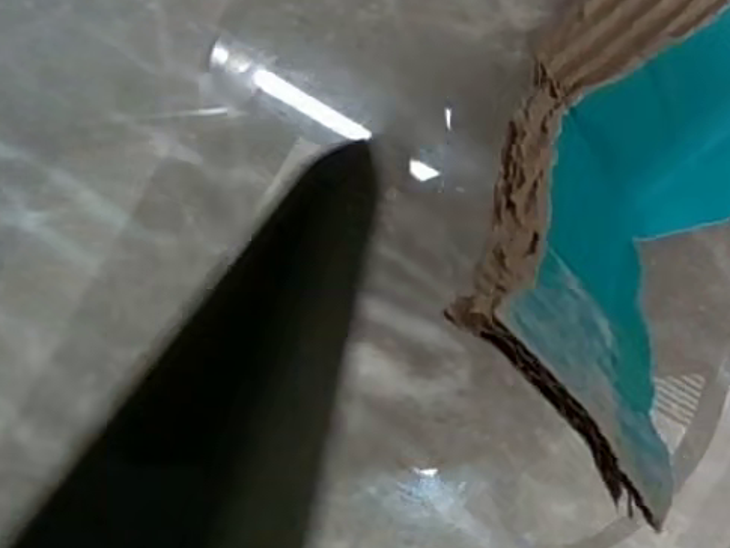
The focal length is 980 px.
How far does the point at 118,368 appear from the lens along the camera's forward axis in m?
0.160

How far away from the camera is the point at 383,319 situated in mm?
156

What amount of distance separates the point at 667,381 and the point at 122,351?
8.4 cm

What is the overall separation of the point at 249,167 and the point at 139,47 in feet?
0.075

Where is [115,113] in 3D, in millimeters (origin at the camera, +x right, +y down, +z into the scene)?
(-35, -24, 152)

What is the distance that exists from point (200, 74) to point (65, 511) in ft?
0.278

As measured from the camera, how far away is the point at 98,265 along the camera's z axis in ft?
0.515

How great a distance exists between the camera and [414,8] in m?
0.145

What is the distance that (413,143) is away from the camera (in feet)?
0.491

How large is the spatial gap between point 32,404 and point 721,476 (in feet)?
0.355

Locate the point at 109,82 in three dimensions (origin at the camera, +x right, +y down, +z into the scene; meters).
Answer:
(-0.036, -0.028, 0.151)

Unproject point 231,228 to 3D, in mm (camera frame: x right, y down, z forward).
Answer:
(-19, -7, 155)

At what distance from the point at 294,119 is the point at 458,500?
65mm

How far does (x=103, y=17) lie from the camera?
15.0 cm

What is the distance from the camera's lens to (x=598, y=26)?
5.67 inches

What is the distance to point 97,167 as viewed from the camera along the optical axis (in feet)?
0.505

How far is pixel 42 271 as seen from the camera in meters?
0.158
